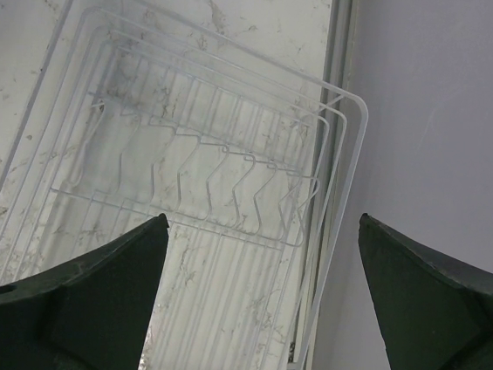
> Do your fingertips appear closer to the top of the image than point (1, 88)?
No.
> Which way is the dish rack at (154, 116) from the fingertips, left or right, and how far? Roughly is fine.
13 cm to the left.
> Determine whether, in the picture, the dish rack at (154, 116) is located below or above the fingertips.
In the picture, the dish rack at (154, 116) is above the fingertips.
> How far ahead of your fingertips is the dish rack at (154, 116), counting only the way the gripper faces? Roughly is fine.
24 cm ahead.
